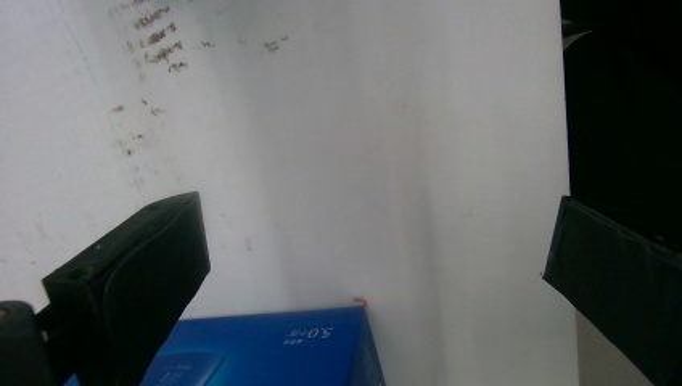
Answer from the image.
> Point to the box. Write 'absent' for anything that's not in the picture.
(274, 344)
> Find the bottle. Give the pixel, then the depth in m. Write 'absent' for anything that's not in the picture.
absent
